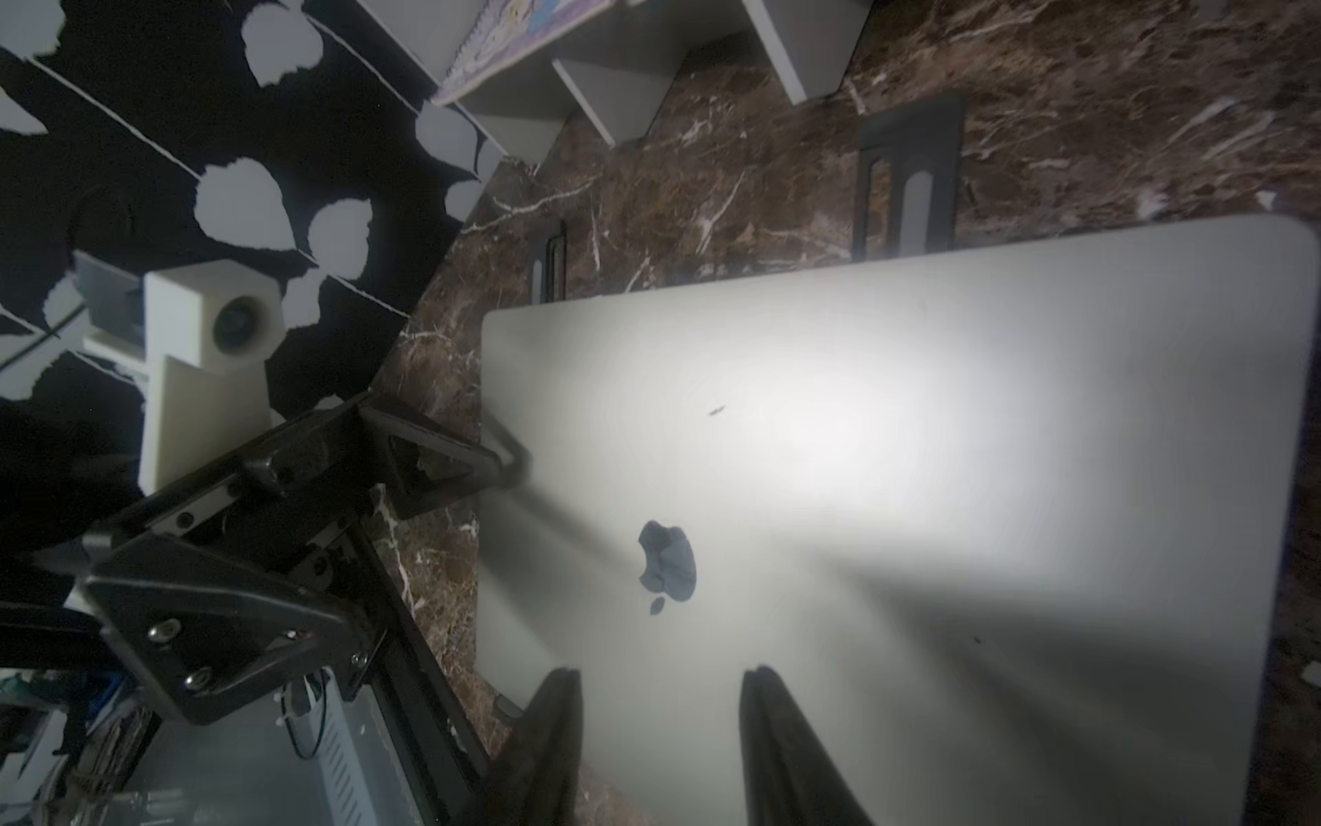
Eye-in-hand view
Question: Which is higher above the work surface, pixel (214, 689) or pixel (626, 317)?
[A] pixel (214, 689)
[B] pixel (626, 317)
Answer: [A] pixel (214, 689)

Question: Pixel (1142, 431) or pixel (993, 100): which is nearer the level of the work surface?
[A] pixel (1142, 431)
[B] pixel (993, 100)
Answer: [B] pixel (993, 100)

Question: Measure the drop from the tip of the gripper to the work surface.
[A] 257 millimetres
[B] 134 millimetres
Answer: [B] 134 millimetres

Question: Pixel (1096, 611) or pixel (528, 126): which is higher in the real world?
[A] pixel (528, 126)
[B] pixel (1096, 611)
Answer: [B] pixel (1096, 611)

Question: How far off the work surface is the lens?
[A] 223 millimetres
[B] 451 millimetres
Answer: [A] 223 millimetres

